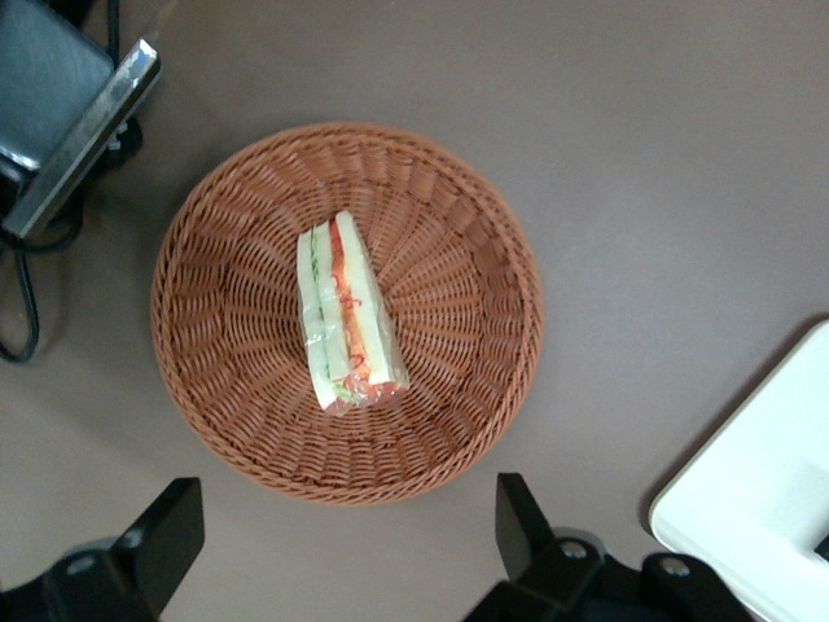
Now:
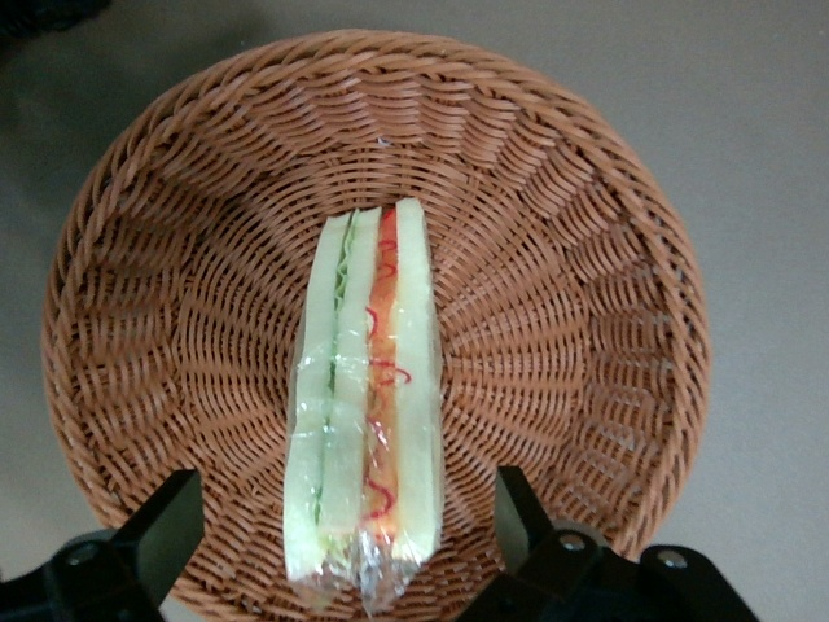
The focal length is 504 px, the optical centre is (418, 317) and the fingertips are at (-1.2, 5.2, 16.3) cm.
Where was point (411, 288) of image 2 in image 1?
[352, 258]
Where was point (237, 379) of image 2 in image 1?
[269, 348]
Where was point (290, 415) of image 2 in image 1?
[305, 341]
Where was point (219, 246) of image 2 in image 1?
[239, 269]
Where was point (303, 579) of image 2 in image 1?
[329, 407]
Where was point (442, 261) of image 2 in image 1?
[372, 243]
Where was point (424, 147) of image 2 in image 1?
[344, 179]
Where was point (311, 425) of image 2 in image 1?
[316, 337]
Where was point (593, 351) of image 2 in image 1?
[480, 275]
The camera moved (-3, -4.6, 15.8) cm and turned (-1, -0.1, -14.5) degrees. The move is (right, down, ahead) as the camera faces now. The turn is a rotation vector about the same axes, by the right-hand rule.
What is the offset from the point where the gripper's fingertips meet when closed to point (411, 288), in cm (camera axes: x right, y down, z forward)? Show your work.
Match in image 1: (352, 258)
Lens distortion: small
Without the rotation = (352, 258) rotated by (1, 0.1, 14.5) degrees = (371, 235)
Disparity in y = 235 - 288 = -53 px
Pixels from centre = 235 - 317 = -82 px
Depth = (focal length · move down - pixels from centre · move ahead) / disparity = (504 · (-4.6) - (-82) · 15.8) / (-53) = (-2318.4 - (-1295.6)) / (-53) = -1022.8 / (-53) = 19.3 cm
Right of the camera = (x - centre x) · depth / focal length = (411 - 418) · 19.3 / 504 = -0.3 cm
Down from the camera = (y - centre y) · depth / focal length = (288 - 317) · 19.3 / 504 = -1.1 cm
Offset = (right, down, depth) - fingertips = (-0.3, -1.1, 19.3) - (-1.2, 5.2, 16.3) = (0.9, -6.3, 3.0) cm
Would the fingertips close on that exact spot? no
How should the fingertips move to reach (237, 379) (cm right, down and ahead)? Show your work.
Match in image 1: (269, 348)
Lens distortion: small
Without the rotation = (269, 348) rotated by (1, 0.1, 14.5) degrees = (268, 301)
Disparity in y = 301 - 379 = -78 px
Pixels from centre = 301 - 317 = -16 px
Depth = (focal length · move down - pixels from centre · move ahead) / disparity = (504 · (-4.6) - (-16) · 15.8) / (-78) = (-2318.4 - (-252.8)) / (-78) = -2065.6 / (-78) = 26.5 cm
Right of the camera = (x - centre x) · depth / focal length = (237 - 418) · 26.5 / 504 = -9.5 cm
Down from the camera = (y - centre y) · depth / focal length = (379 - 317) · 26.5 / 504 = 3.3 cm
Offset = (right, down, depth) - fingertips = (-9.5, 3.3, 26.5) - (-1.2, 5.2, 16.3) = (-8.3, -1.9, 10.2) cm
Would the fingertips close on that exact spot? no
